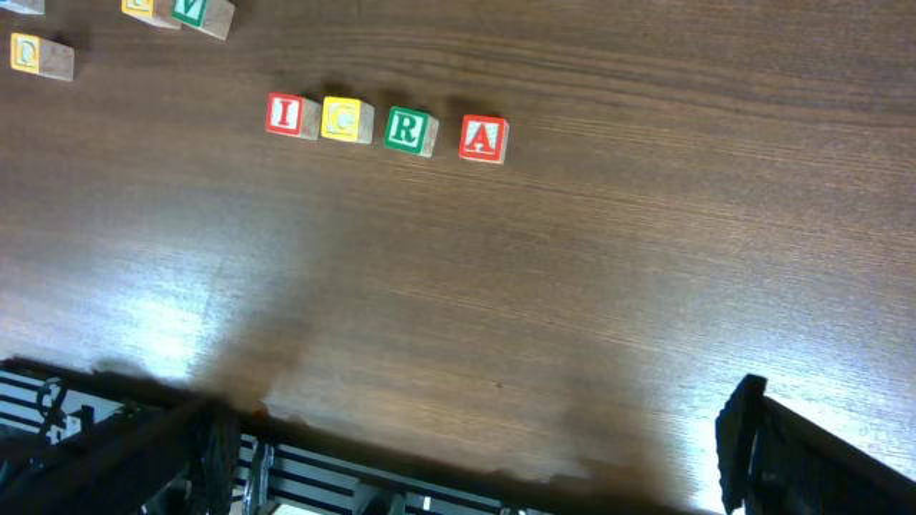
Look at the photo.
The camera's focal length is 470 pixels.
the cube @ column 348, row 116 grasp width (meters): 0.038
the block @ column 411, row 130 depth estimate (meters): 0.345
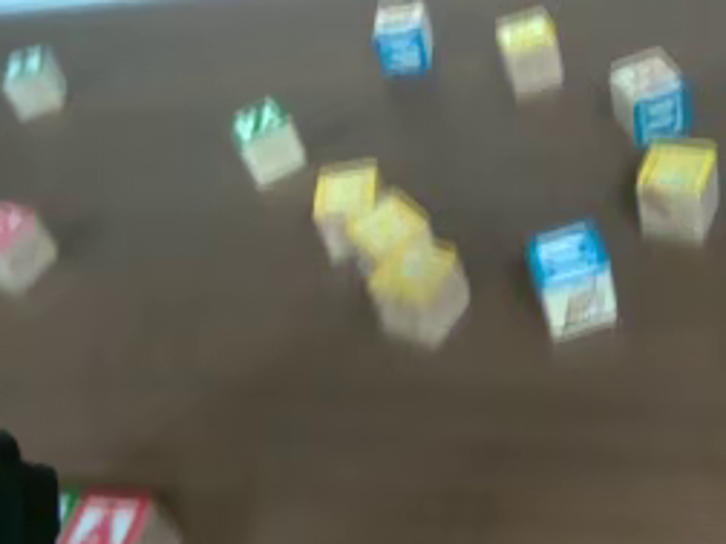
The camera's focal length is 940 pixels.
the block @ column 568, row 263 grasp width (meters): 0.032
the block @ column 568, row 263 depth estimate (meters): 0.393
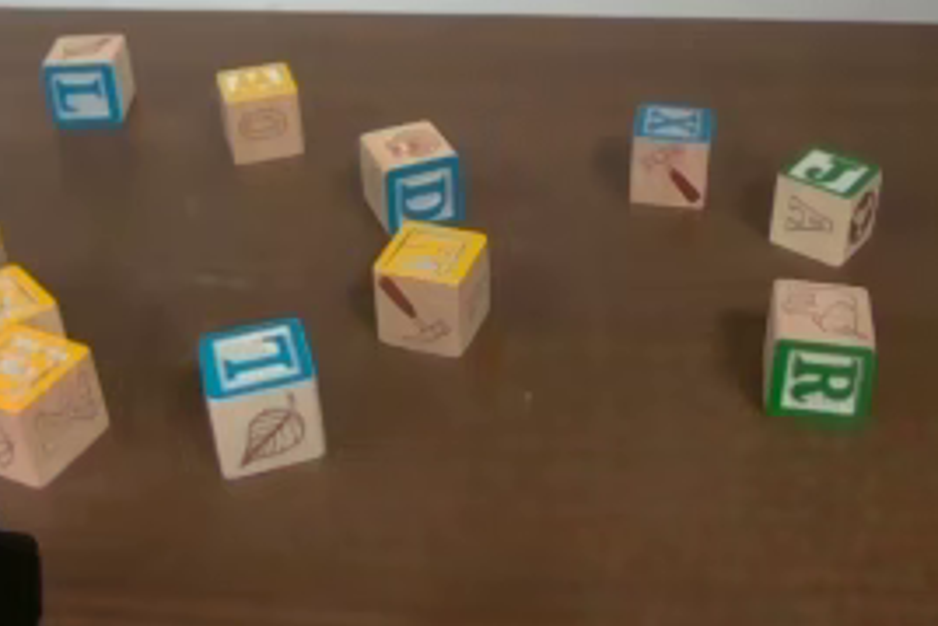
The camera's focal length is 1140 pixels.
the green block @ column 824, row 372 depth estimate (meters): 0.342
